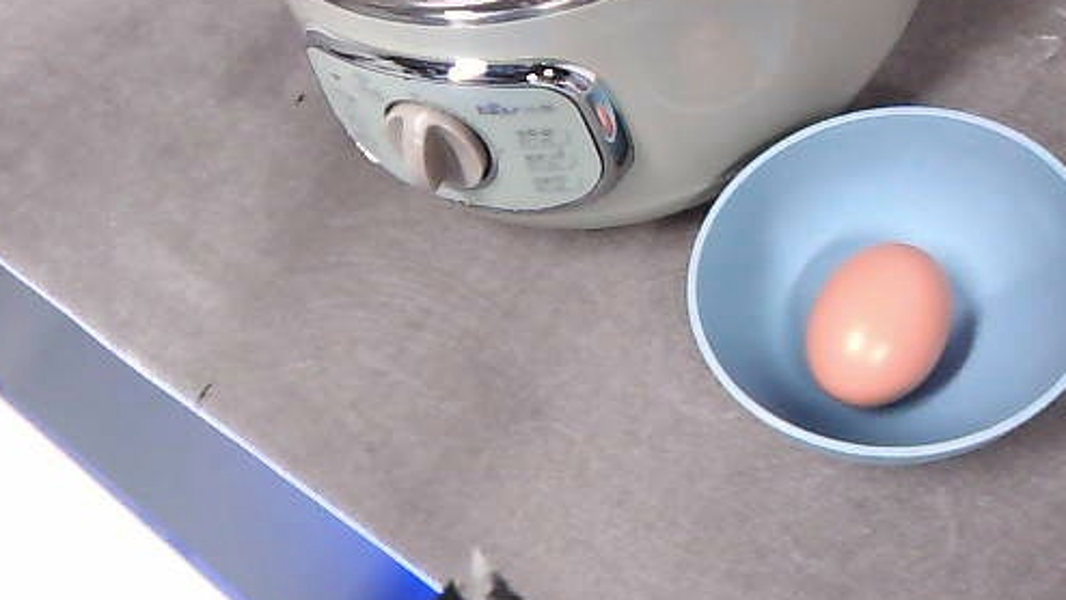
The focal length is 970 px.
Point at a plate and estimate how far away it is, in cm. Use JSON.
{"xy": [743, 365], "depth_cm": 33.3}
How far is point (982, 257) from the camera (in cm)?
33.3
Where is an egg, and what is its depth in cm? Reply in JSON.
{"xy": [879, 324], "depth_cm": 31.5}
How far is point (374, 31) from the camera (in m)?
0.309
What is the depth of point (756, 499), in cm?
34.4
